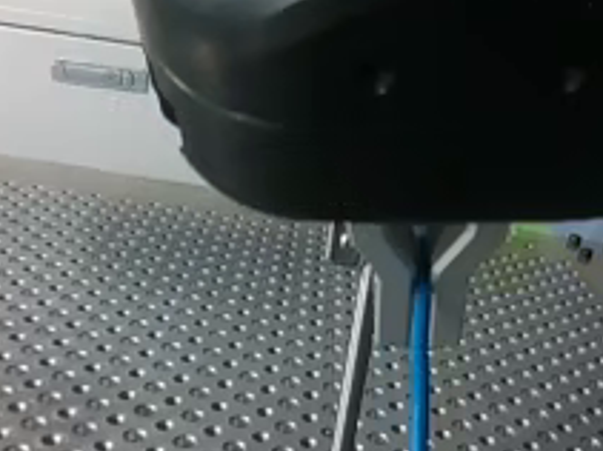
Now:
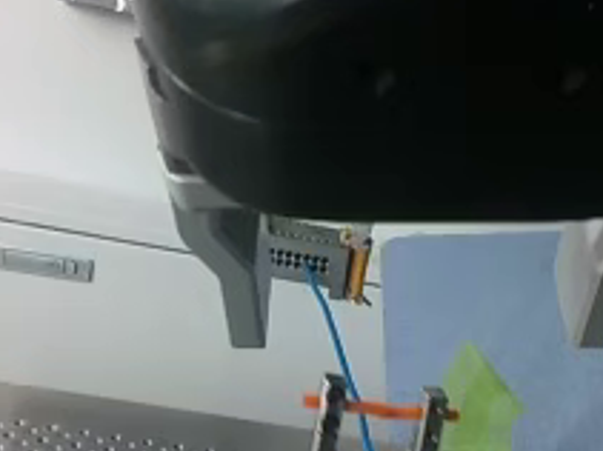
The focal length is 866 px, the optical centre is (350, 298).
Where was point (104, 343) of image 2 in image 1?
[163, 153]
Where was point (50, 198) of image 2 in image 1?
[100, 11]
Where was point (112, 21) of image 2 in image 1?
out of view
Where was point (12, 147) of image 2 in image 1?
out of view
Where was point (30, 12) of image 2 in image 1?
out of view
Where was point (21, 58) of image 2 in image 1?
out of view
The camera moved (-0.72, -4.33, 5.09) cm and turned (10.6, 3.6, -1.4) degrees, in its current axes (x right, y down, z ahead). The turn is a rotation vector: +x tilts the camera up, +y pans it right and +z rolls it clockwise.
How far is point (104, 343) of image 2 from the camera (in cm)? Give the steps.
Same point in image 1: (163, 153)
Lens distortion: small
Without the rotation = (163, 153) rotated by (-10.6, -3.6, 1.4) degrees = (110, 308)
Shift in y = 308 - 343 = -35 px
Pixels from centre = 308 - 298 = 10 px
Depth = (focal length * move down - pixels from centre * move ahead) / shift = (866 * (-4.33) - 10 * 5.09) / (-35) = (-3749.78 - 50.9) / (-35) = -3800.68 / (-35) = 108.6 cm
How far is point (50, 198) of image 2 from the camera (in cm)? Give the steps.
Same point in image 1: (100, 11)
Lens distortion: small
Without the rotation = (100, 11) rotated by (-10.6, -3.6, 1.4) degrees = (57, 170)
Shift in y = 170 - 198 = -28 px
Pixels from centre = 170 - 298 = -128 px
Depth = (focal length * move down - pixels from centre * move ahead) / shift = (866 * (-4.33) - (-128) * 5.09) / (-28) = (-3749.78 - (-651.52)) / (-28) = -3098.26 / (-28) = 110.7 cm
